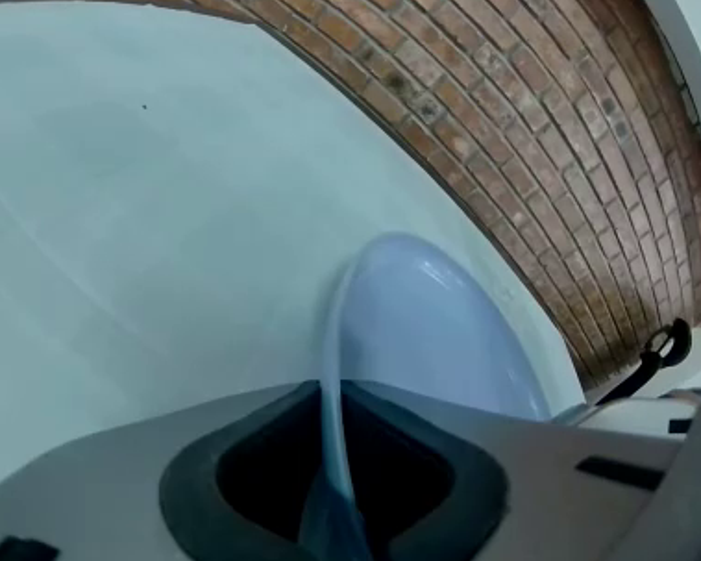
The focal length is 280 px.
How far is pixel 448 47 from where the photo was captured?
1.486 feet

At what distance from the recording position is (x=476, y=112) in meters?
0.53

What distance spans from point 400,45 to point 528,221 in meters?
0.54

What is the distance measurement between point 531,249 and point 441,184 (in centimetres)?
34.8

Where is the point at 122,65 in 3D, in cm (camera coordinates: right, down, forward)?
(-16.1, -14.9, 12.4)

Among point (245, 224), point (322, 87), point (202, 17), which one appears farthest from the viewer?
point (322, 87)

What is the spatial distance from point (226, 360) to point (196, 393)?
0.062 feet

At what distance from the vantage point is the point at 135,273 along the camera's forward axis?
92 millimetres

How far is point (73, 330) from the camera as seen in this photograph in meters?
0.07

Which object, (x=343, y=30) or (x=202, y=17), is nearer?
(x=202, y=17)

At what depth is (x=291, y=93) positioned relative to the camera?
0.960ft

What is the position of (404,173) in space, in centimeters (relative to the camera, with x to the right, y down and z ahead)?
(8.9, -17.0, 42.4)

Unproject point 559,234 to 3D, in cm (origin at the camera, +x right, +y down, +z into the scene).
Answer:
(58.1, -11.2, 67.8)

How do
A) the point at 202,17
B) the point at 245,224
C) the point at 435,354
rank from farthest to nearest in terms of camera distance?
the point at 202,17 → the point at 435,354 → the point at 245,224

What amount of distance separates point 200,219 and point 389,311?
0.12m

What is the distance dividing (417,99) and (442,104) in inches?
2.34

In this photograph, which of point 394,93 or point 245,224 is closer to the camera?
point 245,224

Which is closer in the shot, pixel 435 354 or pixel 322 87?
pixel 435 354

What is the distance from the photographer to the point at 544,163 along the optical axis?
0.57 metres

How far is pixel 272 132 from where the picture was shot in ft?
0.71

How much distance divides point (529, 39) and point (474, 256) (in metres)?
0.49

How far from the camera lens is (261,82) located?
256 millimetres

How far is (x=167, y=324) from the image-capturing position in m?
0.09
